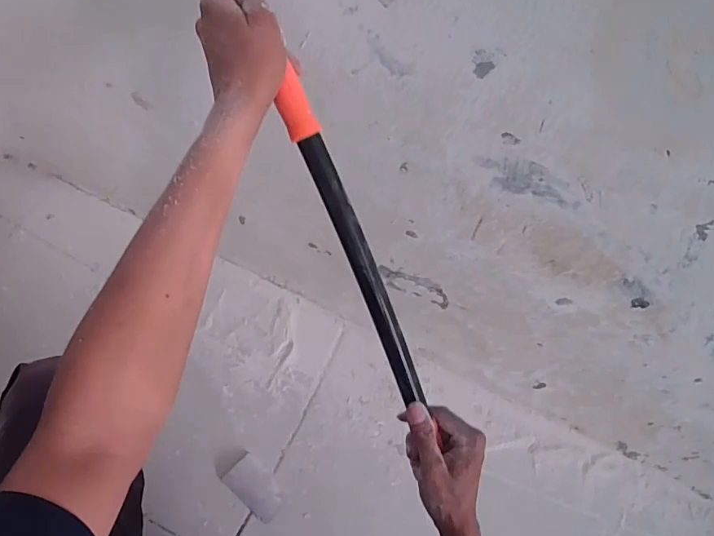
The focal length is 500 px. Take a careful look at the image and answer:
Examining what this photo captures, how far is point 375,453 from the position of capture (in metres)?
0.765

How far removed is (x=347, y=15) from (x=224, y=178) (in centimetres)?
21.5

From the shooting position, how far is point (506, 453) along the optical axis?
827 mm

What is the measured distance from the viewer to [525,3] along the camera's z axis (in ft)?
1.182

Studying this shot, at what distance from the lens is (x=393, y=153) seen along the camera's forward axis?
54.6 centimetres

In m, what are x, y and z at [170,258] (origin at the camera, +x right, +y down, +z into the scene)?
(-0.120, -0.006, 0.309)

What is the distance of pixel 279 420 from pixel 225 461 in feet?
0.343

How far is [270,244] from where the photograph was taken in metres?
0.784

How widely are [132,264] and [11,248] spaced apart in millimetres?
625

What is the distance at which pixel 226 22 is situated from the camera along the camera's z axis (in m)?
0.335

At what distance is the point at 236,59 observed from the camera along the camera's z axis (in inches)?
13.40

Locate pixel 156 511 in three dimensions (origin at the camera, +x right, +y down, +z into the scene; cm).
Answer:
(-26.8, 35.8, 62.2)

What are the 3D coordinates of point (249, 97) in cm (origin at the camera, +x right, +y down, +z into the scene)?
(-7.4, -12.3, 34.1)

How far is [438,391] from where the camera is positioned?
863 mm

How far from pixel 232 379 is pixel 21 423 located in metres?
0.453

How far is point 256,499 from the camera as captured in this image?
669 mm

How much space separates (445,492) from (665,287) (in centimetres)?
36.3
